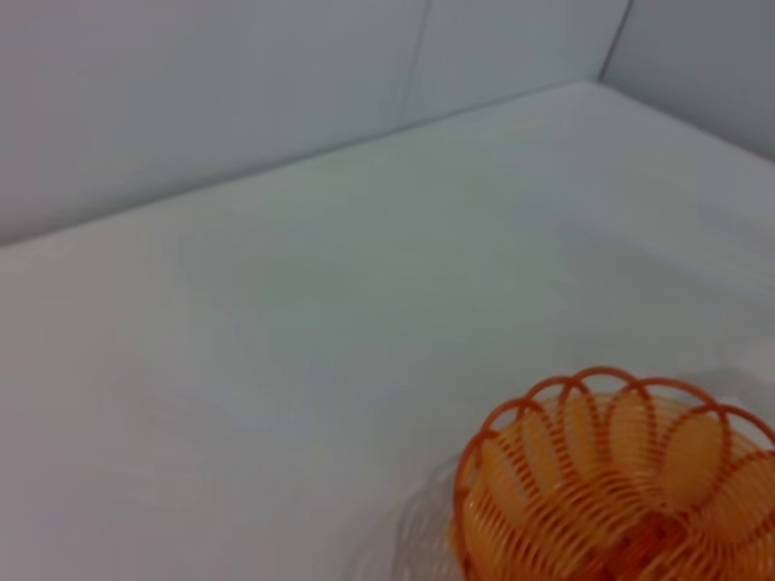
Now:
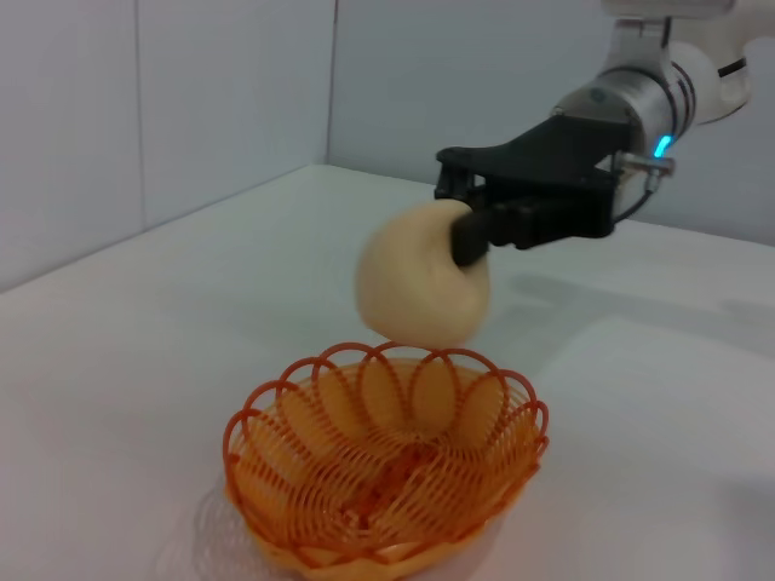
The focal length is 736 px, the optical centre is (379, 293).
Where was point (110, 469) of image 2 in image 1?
[322, 427]
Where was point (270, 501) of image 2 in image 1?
[487, 545]
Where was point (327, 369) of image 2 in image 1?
[578, 393]
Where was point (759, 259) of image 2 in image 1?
out of view
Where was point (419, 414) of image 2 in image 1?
[669, 470]
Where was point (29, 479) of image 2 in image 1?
[243, 417]
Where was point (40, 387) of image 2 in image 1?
[268, 304]
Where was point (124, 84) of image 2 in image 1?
out of view
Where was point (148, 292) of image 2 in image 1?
[386, 210]
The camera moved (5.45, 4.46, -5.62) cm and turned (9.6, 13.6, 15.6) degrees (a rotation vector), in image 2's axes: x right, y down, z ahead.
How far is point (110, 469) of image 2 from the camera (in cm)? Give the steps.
Same point in image 1: (322, 427)
Lens distortion: small
Corrected for the turn = (322, 427) rotated by (-9.6, -13.6, -15.6) degrees = (195, 604)
Disparity in y = 604 - 469 = 135 px
Pixels from centre = 604 - 293 = 311 px
Depth = (focal length · move down - pixels from centre · move ahead) / disparity = (736 · 4.46 - 311 · (-5.62)) / 135 = (3282.56 - (-1747.82)) / 135 = 5030.38 / 135 = 37.3 cm
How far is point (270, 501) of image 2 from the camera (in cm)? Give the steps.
Same point in image 1: (487, 545)
Lens distortion: small
Corrected for the turn = (487, 545) rotated by (-9.6, -13.6, -15.6) degrees = (399, 668)
Disparity in y = 668 - 501 = 167 px
Pixels from centre = 668 - 293 = 375 px
Depth = (focal length · move down - pixels from centre · move ahead) / disparity = (736 · 4.46 - 375 · (-5.62)) / 167 = (3282.56 - (-2107.5)) / 167 = 5390.06 / 167 = 32.3 cm
